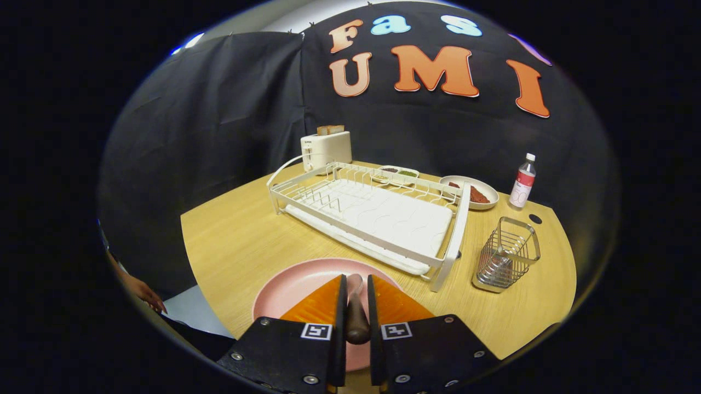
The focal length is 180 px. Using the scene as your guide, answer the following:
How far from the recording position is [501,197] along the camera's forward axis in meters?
0.44

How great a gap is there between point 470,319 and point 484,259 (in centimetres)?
10.2

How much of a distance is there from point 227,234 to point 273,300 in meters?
0.25

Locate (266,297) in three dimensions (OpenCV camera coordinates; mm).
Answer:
(-116, 139, 180)

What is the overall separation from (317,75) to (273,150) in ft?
1.92

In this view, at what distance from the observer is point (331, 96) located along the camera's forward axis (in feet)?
2.63

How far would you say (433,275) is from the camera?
0.717 feet

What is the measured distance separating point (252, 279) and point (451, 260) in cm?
28.3

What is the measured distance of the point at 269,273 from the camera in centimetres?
24.1

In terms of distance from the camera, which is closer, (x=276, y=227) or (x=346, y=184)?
(x=276, y=227)

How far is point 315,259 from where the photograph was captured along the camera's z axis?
232 millimetres

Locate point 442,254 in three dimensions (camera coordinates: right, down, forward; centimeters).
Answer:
(14.5, 9.7, 26.4)

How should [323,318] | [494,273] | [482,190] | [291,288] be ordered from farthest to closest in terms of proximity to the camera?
1. [482,190]
2. [291,288]
3. [494,273]
4. [323,318]

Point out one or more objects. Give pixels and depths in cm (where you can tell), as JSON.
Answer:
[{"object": "dark-handled spoon", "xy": [356, 314]}, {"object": "wooden table", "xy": [230, 240], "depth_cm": 31.8}, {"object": "wire basket", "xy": [506, 254]}, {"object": "pink plate", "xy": [298, 287], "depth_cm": 21.1}, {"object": "white dish rack", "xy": [372, 216], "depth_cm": 37.3}]

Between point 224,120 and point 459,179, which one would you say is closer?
point 459,179

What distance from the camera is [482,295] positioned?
6.85 inches

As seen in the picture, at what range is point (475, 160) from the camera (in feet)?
1.78

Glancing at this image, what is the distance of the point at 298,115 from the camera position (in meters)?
0.92
